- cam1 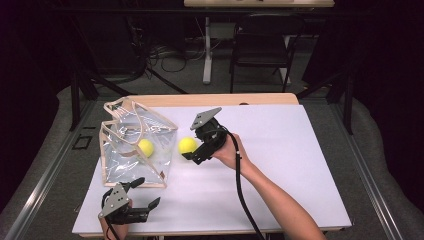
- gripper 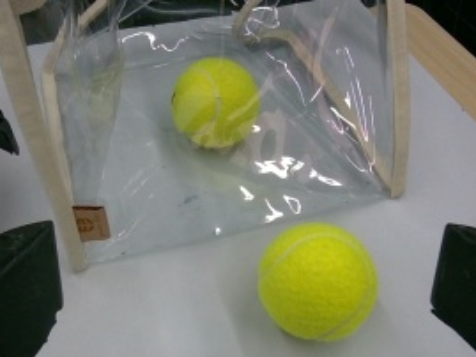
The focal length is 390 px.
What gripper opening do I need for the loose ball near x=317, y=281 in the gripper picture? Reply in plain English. Around 64 millimetres, I'd say.
